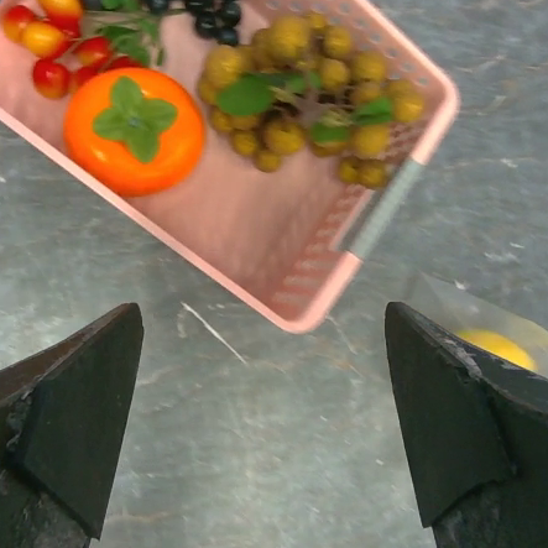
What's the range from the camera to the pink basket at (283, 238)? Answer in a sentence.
The depth is 37.6cm.
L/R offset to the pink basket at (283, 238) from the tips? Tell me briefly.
About 1.6cm to the right, I think.
